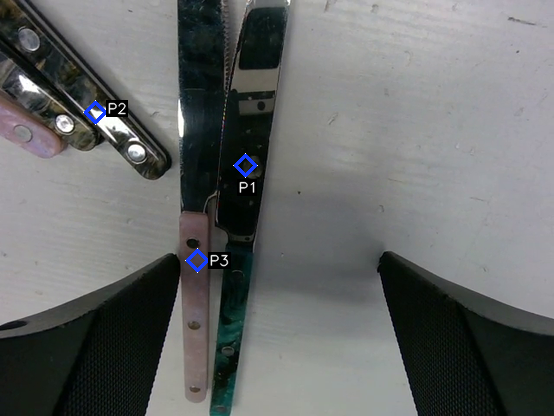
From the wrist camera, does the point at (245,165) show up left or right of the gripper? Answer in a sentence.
Pretty sure it's left.
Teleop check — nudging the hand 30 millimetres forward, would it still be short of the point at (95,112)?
No.
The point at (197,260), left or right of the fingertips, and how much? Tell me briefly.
Approximately 35 millimetres to the left.
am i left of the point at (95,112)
No.
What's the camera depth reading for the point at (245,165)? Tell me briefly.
126 millimetres, roughly.
